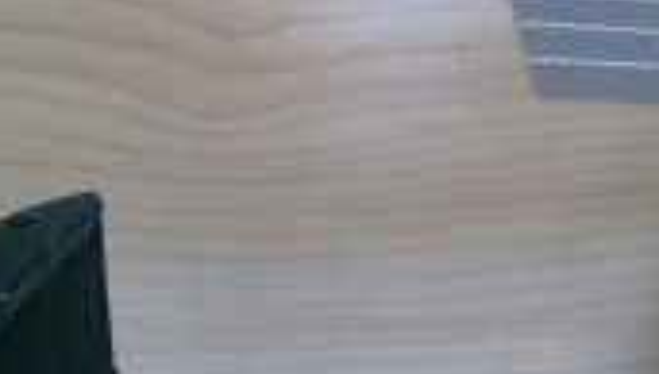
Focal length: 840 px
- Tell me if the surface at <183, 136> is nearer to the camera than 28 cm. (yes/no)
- Yes.
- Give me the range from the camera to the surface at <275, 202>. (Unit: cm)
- 17.5 cm.
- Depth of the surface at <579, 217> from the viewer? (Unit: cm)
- 18.5 cm.
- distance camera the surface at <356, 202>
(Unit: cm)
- 17.8 cm.
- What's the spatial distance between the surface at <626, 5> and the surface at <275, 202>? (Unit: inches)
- 4.7 in.
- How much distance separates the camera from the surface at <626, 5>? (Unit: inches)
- 9.0 in.
